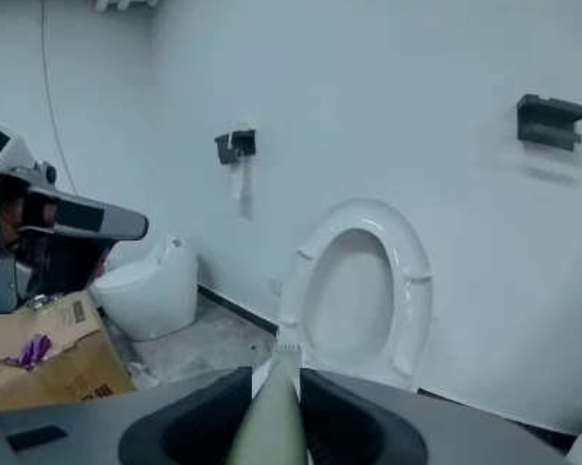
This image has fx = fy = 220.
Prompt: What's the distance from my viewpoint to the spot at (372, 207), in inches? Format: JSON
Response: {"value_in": 17.3}

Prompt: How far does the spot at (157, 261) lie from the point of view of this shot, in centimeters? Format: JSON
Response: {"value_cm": 121.8}

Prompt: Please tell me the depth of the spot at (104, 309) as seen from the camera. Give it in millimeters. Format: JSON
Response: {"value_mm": 1020}

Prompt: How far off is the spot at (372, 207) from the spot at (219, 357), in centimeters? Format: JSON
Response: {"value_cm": 111.4}

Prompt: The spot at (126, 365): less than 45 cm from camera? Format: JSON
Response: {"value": false}

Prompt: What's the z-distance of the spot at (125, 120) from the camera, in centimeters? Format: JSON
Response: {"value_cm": 140.4}

